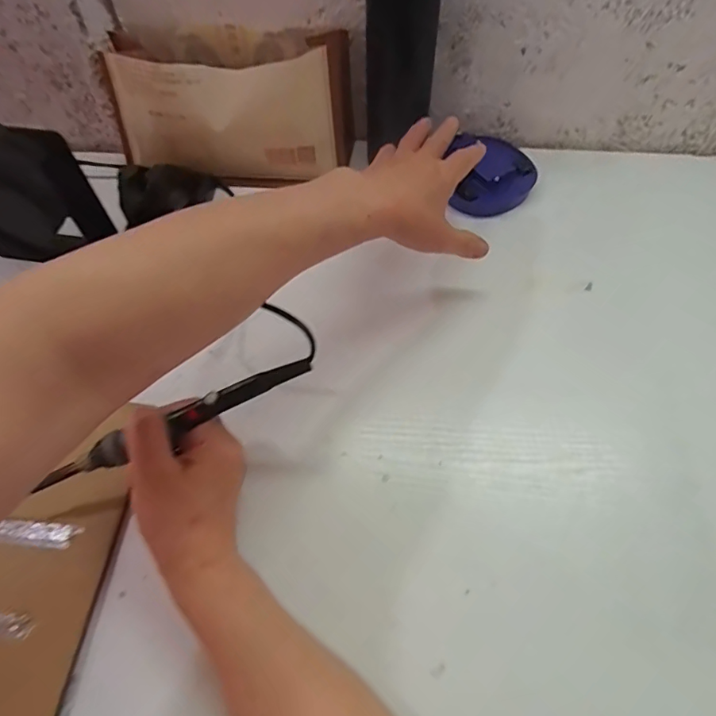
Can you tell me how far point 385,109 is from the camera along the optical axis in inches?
18.94

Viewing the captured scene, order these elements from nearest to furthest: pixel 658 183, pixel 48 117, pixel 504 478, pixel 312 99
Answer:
1. pixel 504 478
2. pixel 312 99
3. pixel 658 183
4. pixel 48 117

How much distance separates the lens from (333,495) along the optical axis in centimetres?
34.3

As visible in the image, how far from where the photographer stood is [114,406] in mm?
233

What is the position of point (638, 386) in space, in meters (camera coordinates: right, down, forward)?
(0.230, 0.024, 0.394)

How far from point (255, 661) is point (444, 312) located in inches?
11.56

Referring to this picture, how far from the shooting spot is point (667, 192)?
492mm

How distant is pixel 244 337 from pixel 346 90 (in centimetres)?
28.8

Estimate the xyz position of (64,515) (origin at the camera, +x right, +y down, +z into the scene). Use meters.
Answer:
(-0.205, 0.110, 0.337)

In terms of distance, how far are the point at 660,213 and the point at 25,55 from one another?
65.7cm

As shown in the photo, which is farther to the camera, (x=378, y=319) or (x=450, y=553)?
(x=378, y=319)

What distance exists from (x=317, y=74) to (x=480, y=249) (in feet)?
0.72

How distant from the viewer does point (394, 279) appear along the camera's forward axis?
43.8 centimetres

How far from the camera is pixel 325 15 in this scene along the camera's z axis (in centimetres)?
46.2

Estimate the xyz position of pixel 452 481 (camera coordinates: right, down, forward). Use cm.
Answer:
(6.7, 8.8, 34.5)

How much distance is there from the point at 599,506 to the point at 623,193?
334mm

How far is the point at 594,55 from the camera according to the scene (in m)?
0.47

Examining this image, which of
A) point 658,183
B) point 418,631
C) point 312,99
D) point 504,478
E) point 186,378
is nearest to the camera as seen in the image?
point 418,631

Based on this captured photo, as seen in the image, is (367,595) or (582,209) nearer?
(367,595)

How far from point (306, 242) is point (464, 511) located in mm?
210

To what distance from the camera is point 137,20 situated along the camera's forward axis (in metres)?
0.48

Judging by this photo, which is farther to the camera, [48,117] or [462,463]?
[48,117]

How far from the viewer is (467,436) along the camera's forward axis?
0.36m
